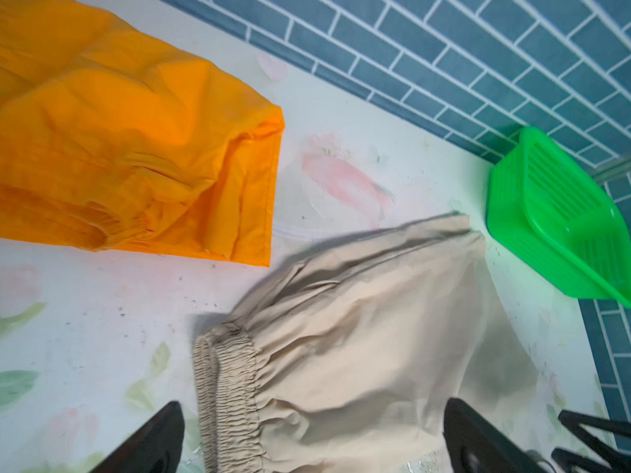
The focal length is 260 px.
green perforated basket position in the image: (558,229)
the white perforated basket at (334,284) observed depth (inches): can't see any white perforated basket
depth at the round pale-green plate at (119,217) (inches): not in this picture
